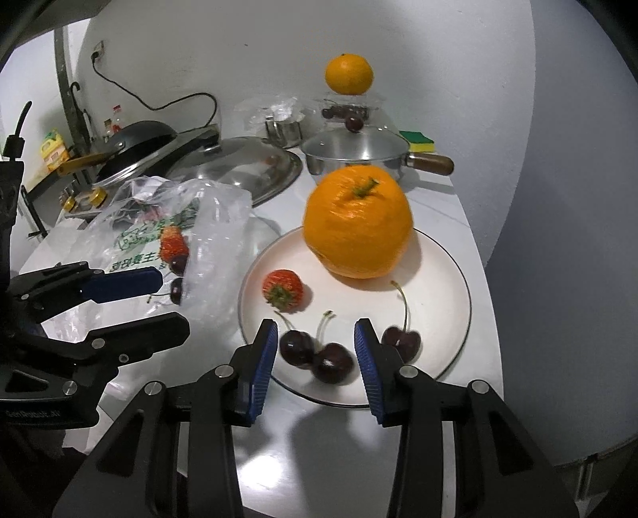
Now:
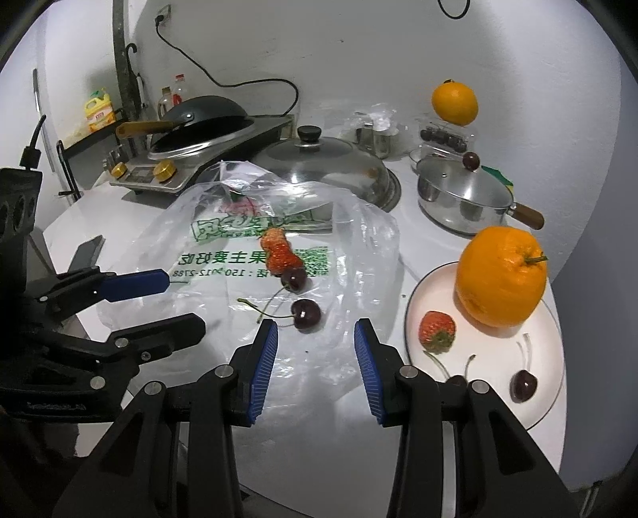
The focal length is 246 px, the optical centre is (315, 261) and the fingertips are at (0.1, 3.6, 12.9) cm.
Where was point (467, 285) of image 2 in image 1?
[308, 237]
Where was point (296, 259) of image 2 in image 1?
[183, 247]
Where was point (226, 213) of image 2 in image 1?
[143, 223]
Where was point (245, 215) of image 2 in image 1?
[154, 221]
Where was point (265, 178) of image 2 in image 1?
[163, 186]
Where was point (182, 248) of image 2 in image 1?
[113, 258]
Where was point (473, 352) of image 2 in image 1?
[330, 308]
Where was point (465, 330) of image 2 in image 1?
[329, 287]
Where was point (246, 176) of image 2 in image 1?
[150, 188]
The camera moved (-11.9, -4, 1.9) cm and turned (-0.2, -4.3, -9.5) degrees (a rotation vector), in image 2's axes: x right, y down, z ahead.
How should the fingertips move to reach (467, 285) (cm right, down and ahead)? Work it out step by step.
Same point in image 1: (308, 237)
Lens distortion: too large to triangulate
Estimated depth: about 18.2 cm
Right of the camera: about 13.0 cm
Down from the camera: about 2.1 cm
From the fingertips = (right, down, depth) - fingertips = (13.0, 2.1, 18.2) - (0.1, 3.6, 12.9) = (12.9, -1.5, 5.3) cm
If I closed now, would that point be between the fingertips? no
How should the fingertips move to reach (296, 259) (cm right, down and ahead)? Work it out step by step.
Same point in image 1: (183, 247)
Lens distortion: too large to triangulate
Estimated depth: about 26.6 cm
Right of the camera = (x - centre x) * depth / focal length = (296 - 315) * 26.6 / 246 = -2.1 cm
Down from the camera = (y - centre y) * depth / focal length = (259 - 261) * 26.6 / 246 = -0.2 cm
From the fingertips = (right, down, depth) - fingertips = (-2.1, -0.2, 26.6) - (0.1, 3.6, 12.9) = (-2.2, -3.8, 13.7) cm
If I closed now, would that point be between the fingertips? no
